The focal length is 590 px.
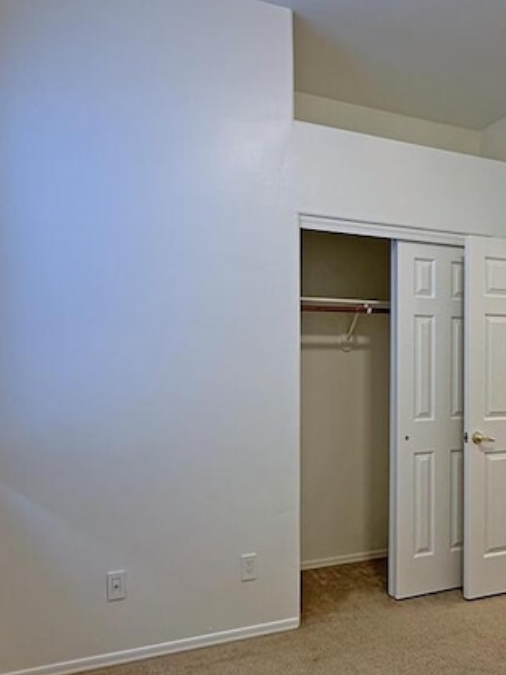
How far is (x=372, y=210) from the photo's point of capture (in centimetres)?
306

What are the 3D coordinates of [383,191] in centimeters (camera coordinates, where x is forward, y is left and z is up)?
(308, -71, 76)

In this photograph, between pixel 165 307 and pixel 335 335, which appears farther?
pixel 335 335

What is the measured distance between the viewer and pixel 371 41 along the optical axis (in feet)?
10.5

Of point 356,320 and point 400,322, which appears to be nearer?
point 400,322

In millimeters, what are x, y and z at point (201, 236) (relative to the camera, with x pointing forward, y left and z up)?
(2787, 215, 450)

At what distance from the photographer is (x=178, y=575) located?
267 centimetres

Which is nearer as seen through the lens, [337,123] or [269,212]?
[269,212]

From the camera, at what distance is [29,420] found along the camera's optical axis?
8.31ft

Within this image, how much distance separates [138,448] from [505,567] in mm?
2160

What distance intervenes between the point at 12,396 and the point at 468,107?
3.29 metres

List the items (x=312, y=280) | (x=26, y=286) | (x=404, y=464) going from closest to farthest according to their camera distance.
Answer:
1. (x=26, y=286)
2. (x=404, y=464)
3. (x=312, y=280)

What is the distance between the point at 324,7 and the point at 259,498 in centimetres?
241

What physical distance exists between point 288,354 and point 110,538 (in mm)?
1158

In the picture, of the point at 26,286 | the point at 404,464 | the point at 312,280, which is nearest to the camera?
the point at 26,286

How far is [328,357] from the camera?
3818mm

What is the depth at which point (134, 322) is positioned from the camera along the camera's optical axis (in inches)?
105

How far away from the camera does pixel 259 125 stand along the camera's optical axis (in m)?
2.91

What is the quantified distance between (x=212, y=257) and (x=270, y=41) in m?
1.11

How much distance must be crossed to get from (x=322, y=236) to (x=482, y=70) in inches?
53.0

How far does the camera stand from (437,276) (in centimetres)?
326

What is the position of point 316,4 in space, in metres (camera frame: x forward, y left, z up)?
(2.94, -0.33, 1.60)

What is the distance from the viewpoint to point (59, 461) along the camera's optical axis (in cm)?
255
